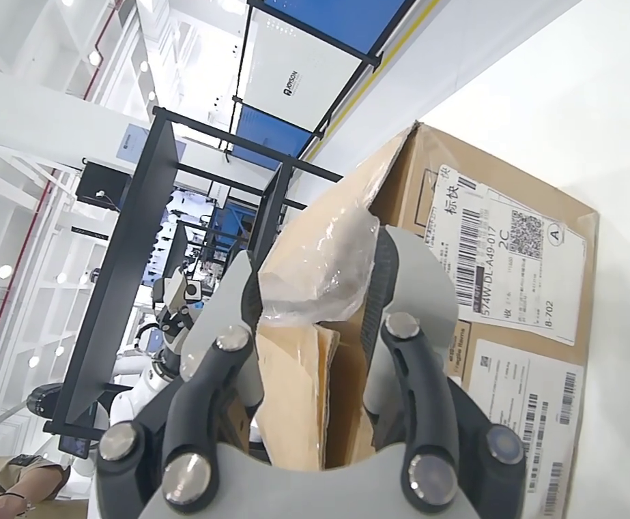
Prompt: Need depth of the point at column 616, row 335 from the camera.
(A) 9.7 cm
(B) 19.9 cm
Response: (B) 19.9 cm

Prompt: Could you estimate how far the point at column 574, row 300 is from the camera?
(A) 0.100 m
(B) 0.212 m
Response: (B) 0.212 m

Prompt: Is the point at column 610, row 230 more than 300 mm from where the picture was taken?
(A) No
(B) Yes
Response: (A) No

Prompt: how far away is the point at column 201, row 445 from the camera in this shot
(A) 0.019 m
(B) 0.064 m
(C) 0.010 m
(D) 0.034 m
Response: (B) 0.064 m

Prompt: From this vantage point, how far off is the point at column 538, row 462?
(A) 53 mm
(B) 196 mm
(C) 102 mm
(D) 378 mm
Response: (B) 196 mm

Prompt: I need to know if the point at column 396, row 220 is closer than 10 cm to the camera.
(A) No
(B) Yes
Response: (A) No

